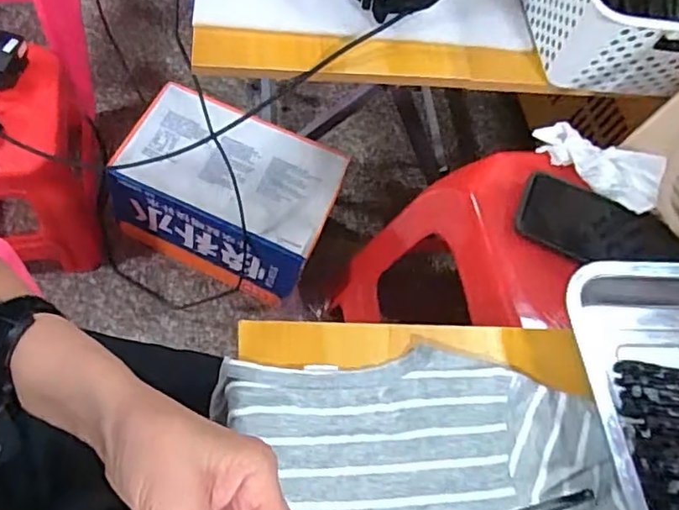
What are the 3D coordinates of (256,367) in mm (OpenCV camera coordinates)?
(-61, 78, 421)

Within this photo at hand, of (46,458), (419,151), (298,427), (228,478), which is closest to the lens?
(228,478)

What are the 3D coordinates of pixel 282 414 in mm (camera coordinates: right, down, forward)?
(-41, 106, 413)

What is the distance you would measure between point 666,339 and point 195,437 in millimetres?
371

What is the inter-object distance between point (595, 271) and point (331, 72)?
1.025ft

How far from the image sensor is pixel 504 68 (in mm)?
675

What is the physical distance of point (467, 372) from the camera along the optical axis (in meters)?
0.454

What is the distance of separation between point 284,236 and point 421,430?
1.555ft

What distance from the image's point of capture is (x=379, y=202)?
3.781 ft

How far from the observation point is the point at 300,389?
424 mm

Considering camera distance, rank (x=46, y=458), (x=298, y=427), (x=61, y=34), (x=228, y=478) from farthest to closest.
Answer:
(x=61, y=34), (x=46, y=458), (x=298, y=427), (x=228, y=478)

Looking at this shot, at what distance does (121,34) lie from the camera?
116.2cm

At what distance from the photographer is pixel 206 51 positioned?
651mm

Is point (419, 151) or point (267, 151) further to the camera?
point (419, 151)

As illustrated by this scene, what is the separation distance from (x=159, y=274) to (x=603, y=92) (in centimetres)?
69.5

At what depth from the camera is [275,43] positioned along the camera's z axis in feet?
2.086

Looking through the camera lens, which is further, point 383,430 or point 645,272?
point 645,272

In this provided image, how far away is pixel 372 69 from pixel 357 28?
2.13 inches

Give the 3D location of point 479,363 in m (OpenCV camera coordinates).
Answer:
(0.094, 0.074, 0.458)

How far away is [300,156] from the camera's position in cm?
92.9

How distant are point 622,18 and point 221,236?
0.561 metres

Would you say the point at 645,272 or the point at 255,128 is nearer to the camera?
the point at 645,272

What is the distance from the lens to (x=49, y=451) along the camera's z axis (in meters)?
0.465
